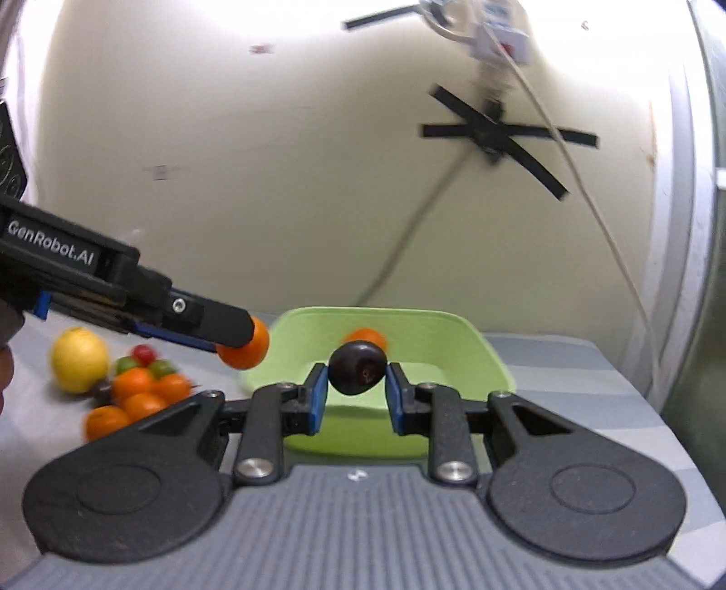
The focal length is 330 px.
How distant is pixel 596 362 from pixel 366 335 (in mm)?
286

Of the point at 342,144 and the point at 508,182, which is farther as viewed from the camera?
the point at 342,144

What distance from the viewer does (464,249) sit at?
412 mm

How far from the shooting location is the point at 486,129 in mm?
354

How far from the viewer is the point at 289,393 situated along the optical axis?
101 mm

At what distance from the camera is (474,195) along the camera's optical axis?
0.390 meters

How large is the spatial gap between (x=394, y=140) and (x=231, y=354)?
13.50 inches

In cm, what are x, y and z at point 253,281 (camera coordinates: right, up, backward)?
(-15.0, 1.5, -49.6)

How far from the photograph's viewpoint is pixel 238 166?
1.482 feet

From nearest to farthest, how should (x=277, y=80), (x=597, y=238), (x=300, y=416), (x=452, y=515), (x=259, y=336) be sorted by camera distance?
(x=452, y=515) < (x=300, y=416) < (x=259, y=336) < (x=597, y=238) < (x=277, y=80)

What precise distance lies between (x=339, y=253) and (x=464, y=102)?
0.257m

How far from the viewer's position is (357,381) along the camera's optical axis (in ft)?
0.447

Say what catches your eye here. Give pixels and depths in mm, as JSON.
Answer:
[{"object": "dark plum", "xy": [357, 374], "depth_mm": 136}, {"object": "lemon", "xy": [79, 365], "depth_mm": 223}, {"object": "table", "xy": [567, 363], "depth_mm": 330}]

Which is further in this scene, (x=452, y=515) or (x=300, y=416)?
(x=300, y=416)

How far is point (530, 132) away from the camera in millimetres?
344

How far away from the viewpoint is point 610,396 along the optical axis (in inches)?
10.01

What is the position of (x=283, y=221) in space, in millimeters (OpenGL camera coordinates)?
(-97, 98, -458)

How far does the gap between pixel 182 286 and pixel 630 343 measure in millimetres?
727
